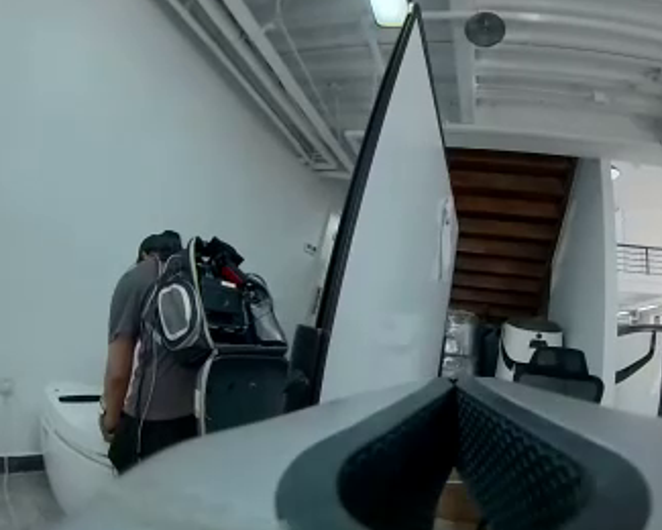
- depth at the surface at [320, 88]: 247 cm
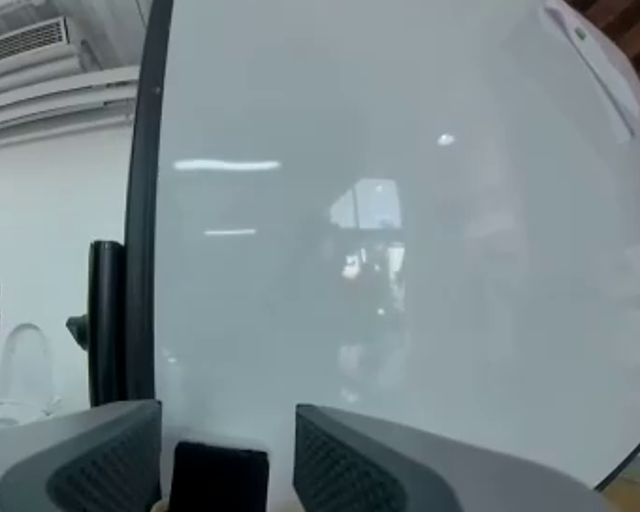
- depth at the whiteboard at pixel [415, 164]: 23 cm
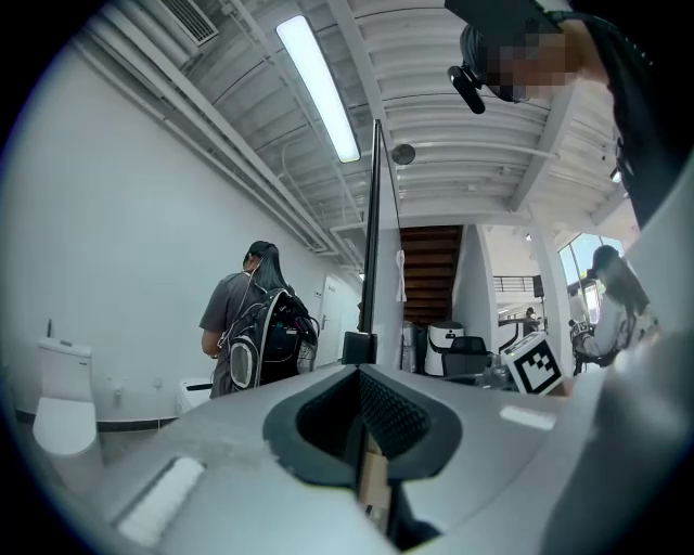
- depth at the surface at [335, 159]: 156 cm
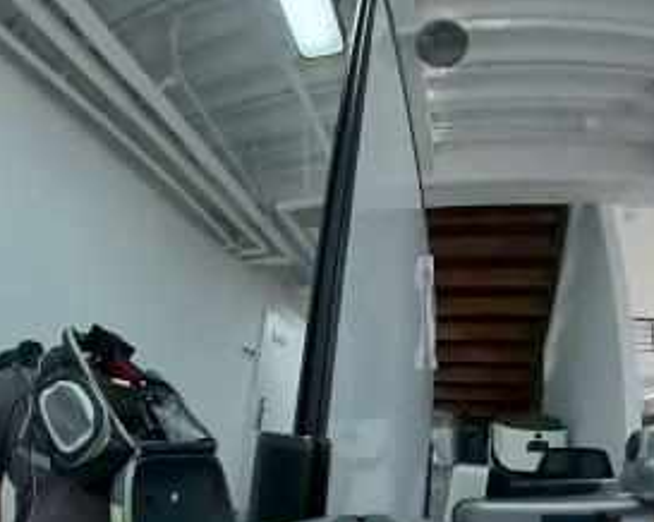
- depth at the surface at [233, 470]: 276 cm
